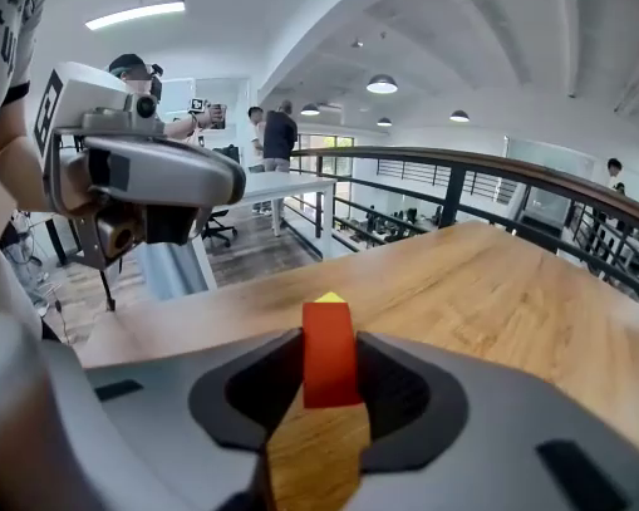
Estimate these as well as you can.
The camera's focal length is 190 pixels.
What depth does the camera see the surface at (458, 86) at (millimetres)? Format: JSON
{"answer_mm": 3048}
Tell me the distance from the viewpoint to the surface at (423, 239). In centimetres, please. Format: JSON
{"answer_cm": 40.8}
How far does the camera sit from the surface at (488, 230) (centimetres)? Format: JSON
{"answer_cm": 45.3}
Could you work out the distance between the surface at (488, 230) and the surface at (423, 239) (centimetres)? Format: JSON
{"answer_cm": 28.0}
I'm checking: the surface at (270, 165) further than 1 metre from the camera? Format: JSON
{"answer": true}
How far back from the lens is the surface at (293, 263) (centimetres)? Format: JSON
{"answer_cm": 182.5}
